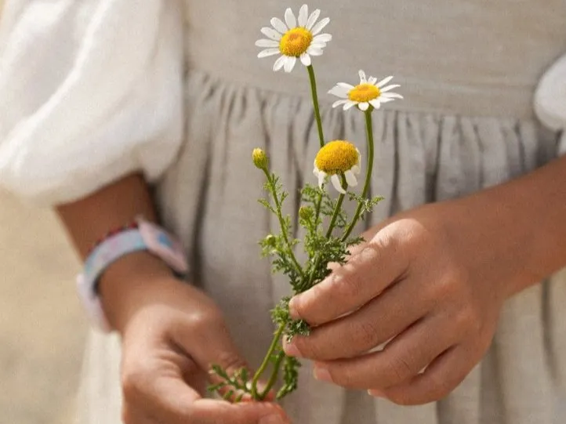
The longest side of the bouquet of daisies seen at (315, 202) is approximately 17cm.
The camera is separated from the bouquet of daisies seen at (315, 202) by 77cm.
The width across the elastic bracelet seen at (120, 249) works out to 6cm.
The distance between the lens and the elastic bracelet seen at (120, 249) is 99cm.
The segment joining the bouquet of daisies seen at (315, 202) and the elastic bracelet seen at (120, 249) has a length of 25cm.
